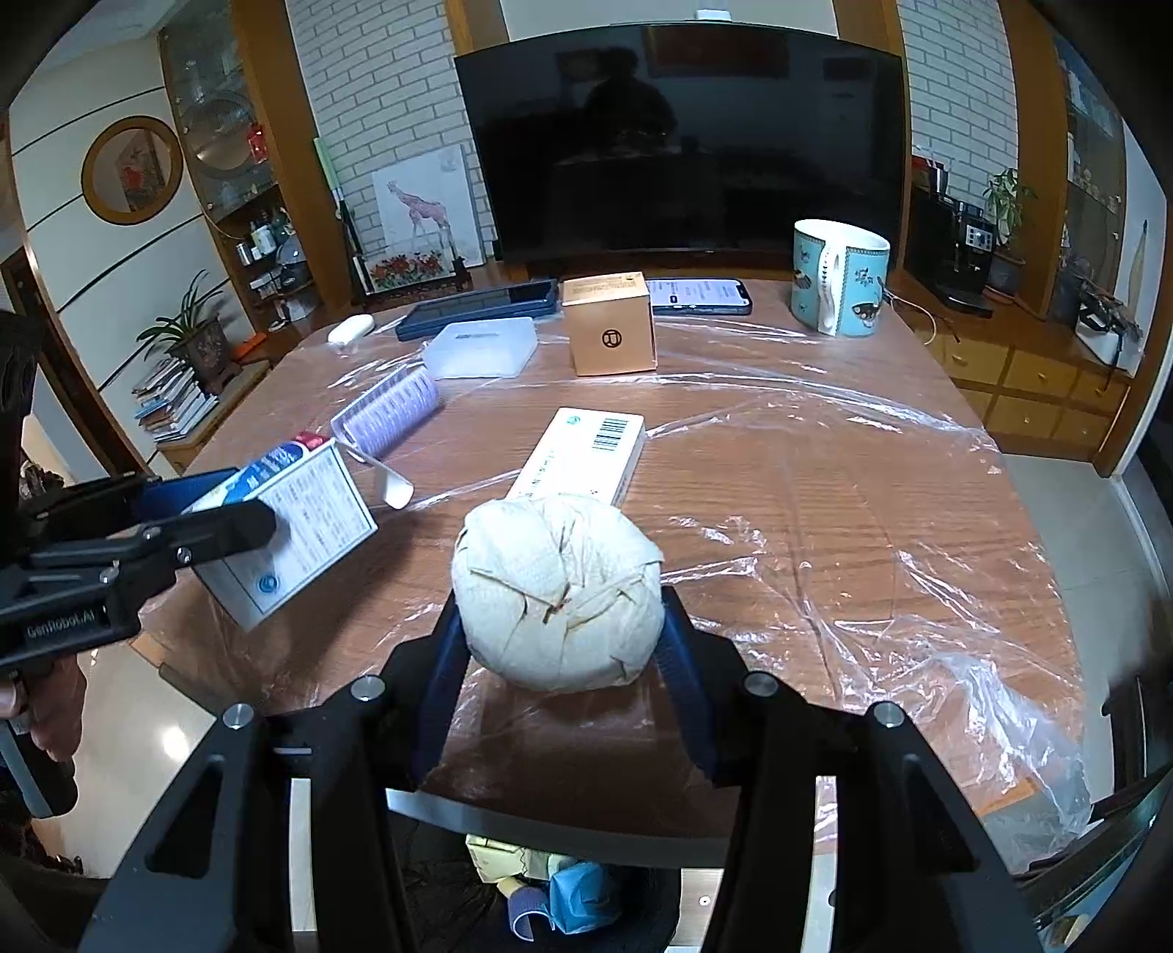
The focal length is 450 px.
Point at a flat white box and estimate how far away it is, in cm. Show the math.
Location: (586, 454)
Edge pixels: (533, 451), (637, 461)
Size in pixels = sqrt((637 - 533)**2 + (461 - 451)**2) = 104 px
True size ~ 5.5 cm
Distance from the camera = focal length * true size / size in pixels = 450 * 5.5 / 104 = 23.8 cm
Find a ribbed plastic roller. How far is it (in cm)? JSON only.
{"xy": [388, 410], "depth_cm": 27.7}
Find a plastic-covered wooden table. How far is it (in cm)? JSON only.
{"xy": [806, 513], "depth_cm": 20.0}
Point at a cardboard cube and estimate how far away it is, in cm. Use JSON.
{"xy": [608, 322], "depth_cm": 27.9}
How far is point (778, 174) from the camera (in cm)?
89.9
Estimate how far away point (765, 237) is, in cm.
105.0
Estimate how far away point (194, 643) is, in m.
0.202
